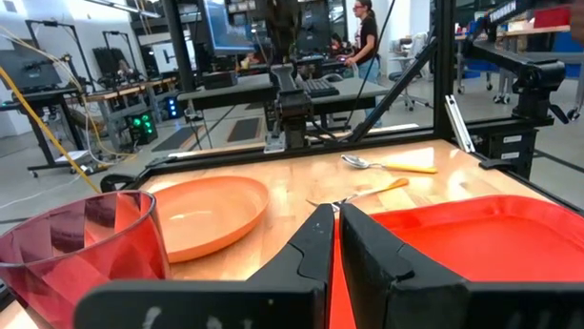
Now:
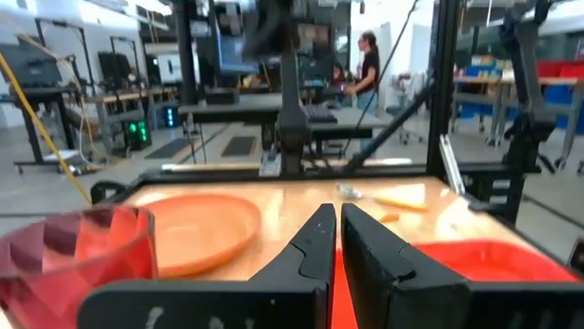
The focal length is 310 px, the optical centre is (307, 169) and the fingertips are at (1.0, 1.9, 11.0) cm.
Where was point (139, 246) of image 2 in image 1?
[145, 231]
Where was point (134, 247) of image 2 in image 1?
[140, 232]
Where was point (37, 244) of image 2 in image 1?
[45, 234]
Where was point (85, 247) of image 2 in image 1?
[93, 235]
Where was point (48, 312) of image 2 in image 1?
[64, 303]
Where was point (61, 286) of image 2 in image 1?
[72, 275]
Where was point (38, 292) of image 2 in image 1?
[51, 282]
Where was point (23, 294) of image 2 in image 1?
[38, 287]
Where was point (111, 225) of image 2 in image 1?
[116, 211]
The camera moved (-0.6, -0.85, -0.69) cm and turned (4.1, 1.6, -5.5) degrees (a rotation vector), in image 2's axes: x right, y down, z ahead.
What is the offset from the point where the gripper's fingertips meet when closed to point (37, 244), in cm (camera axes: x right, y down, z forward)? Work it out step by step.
Same point in image 1: (45, 234)
Lens distortion: small
Corrected for the turn = (45, 234) rotated by (-4.1, -1.6, 5.5) degrees = (19, 232)
Shift in x = 19 − 37 = -18 px
Pixels from centre = 19 − 307 = -288 px
Depth = (focal length × move right − pixels from centre × move ahead) / shift = (310 × (-0.6) − (-288) × (-0.69)) / (-18) = (-186 − 198.72) / (-18) = -384.72 / (-18) = 21.4 cm
Right of the camera ≈ -18.9 cm
Down from the camera ≈ 5.3 cm
Offset = (right, down, depth) − fingertips = (-18.9, 5.3, 21.4) − (1.0, 1.9, 11.0) = (-19.9, 3.4, 10.4) cm
Is that point where the fingertips would close? no
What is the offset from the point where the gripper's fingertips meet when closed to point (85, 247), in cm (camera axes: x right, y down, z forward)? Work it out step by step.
Same point in image 1: (93, 235)
Lens distortion: small
Corrected for the turn = (93, 235) rotated by (-4.1, -1.6, 5.5) degrees = (70, 238)
Shift in x = 70 − 85 = -15 px
Pixels from centre = 70 − 307 = -237 px
Depth = (focal length × move right − pixels from centre × move ahead) / shift = (310 × (-0.6) − (-237) × (-0.69)) / (-15) = (-186 − 163.53) / (-15) = -349.53 / (-15) = 23.3 cm
Right of the camera ≈ -17.0 cm
Down from the camera ≈ 6.0 cm
Offset = (right, down, depth) − fingertips = (-17.0, 6.0, 23.3) − (1.0, 1.9, 11.0) = (-18.0, 4.1, 12.3) cm
Is that point where the fingertips would close? no
